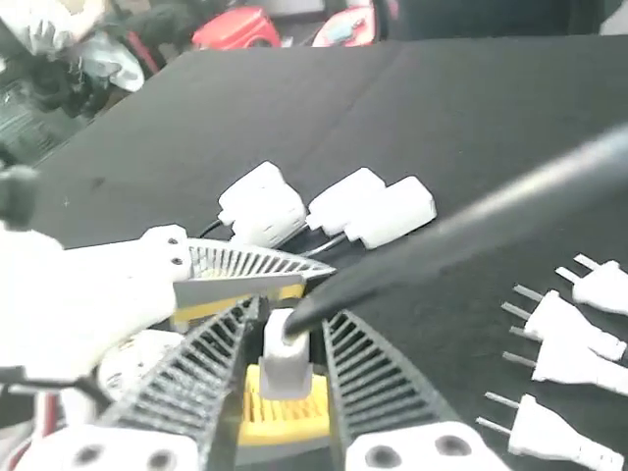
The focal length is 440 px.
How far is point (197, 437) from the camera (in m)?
0.078
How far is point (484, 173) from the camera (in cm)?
29.6
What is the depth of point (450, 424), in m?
0.079
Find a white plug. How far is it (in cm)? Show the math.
Position in the image: (285, 365)
Edge pixels: (262, 355), (309, 353)
Apparent span = √((309 − 262)² + (355 − 353)²) = 47 px
Real span ≈ 1.3 cm
Depth = focal length × real span / apparent span = 440 × 1.3 / 47 = 12.2 cm
